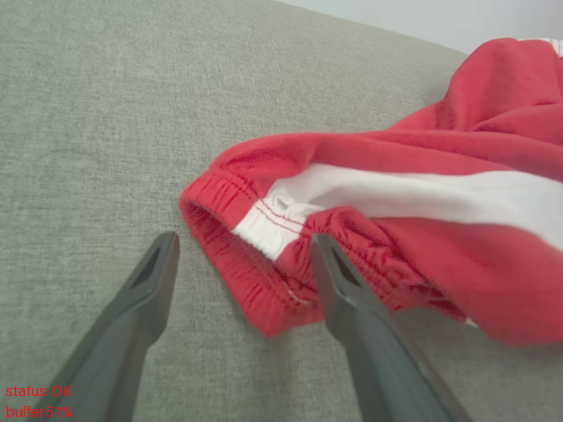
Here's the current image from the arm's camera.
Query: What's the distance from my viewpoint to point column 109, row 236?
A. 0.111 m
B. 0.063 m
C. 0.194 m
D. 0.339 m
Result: A
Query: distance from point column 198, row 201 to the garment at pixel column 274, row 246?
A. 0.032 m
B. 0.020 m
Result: A
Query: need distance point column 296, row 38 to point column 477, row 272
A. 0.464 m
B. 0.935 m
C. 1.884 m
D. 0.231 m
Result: D
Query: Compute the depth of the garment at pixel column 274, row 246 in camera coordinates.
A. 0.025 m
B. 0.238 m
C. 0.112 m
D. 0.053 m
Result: C
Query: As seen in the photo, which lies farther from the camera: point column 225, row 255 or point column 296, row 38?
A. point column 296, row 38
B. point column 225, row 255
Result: A
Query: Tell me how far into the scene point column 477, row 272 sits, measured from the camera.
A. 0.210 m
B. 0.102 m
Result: B
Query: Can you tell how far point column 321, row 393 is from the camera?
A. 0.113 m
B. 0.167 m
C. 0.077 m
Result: A
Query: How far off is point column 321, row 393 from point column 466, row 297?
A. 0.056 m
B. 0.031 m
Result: A
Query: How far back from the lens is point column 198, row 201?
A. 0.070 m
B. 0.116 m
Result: B
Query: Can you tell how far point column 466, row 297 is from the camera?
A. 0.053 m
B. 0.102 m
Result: B
